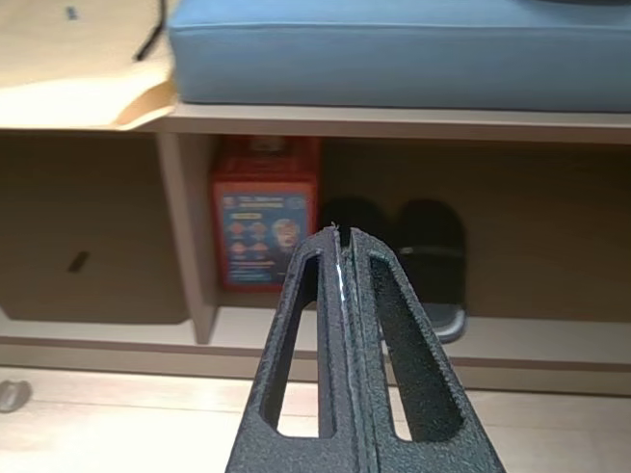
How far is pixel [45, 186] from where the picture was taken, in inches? 43.0 in
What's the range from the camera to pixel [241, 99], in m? 0.620 m
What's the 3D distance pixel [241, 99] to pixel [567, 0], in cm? 31.3 cm
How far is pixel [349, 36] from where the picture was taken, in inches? 23.0 in
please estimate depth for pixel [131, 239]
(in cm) 99.5 cm
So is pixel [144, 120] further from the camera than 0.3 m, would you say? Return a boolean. true
